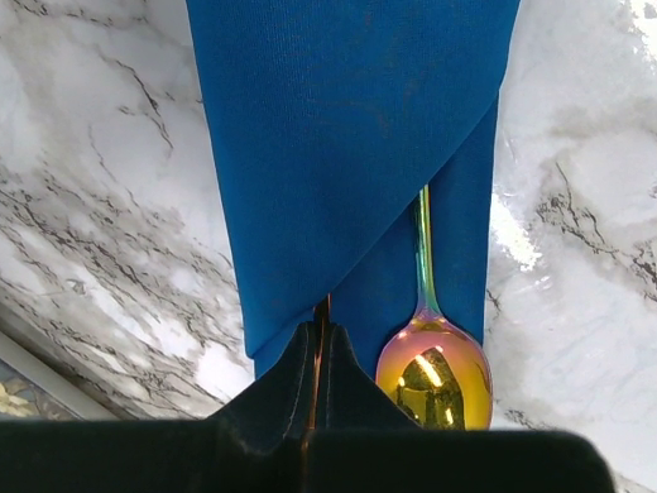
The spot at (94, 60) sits 15.2 centimetres from the camera.
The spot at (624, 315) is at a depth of 16.9 centimetres.
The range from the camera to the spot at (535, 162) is 14.7 centimetres.
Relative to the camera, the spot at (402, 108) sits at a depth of 13.6 centimetres.
